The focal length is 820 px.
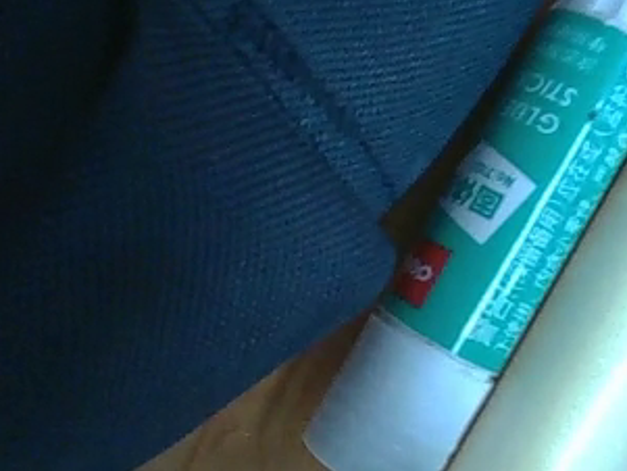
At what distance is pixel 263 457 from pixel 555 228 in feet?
0.187

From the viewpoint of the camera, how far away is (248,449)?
0.128 meters

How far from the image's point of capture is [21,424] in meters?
0.081

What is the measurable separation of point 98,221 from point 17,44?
0.021 meters

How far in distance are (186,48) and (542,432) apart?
72 millimetres

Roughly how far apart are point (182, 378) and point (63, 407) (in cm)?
1.2

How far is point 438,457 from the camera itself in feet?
0.374

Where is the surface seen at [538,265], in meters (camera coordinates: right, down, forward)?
(0.031, 0.004, 0.110)

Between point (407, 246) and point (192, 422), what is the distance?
0.048m

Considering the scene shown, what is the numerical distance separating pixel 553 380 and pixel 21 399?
0.071 m

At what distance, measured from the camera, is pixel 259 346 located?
0.290 ft

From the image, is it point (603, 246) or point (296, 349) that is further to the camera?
point (603, 246)

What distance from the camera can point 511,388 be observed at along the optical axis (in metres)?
0.116

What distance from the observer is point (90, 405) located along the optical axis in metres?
0.083

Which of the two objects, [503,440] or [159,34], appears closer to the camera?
[159,34]

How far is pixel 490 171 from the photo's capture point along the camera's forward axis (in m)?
0.111

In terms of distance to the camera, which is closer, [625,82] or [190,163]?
[190,163]

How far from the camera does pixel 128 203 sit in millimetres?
81

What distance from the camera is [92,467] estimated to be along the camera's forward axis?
86 millimetres

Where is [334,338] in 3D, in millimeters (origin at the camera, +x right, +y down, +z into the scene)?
(3, 16, 126)

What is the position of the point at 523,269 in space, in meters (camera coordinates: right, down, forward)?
(0.029, 0.005, 0.110)
